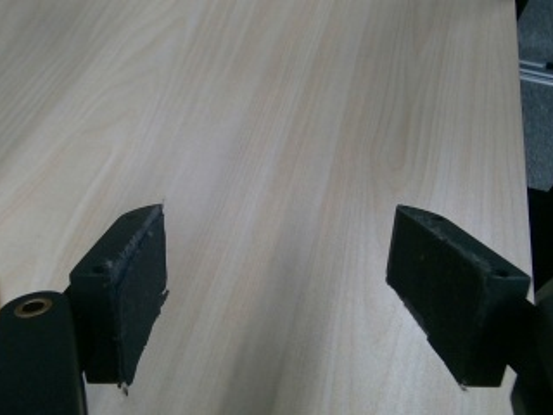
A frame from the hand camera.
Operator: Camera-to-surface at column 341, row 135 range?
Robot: 22.8 cm
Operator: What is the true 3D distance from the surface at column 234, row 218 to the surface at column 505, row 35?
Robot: 24.5 cm
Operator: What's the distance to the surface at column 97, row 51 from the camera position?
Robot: 25.1 cm
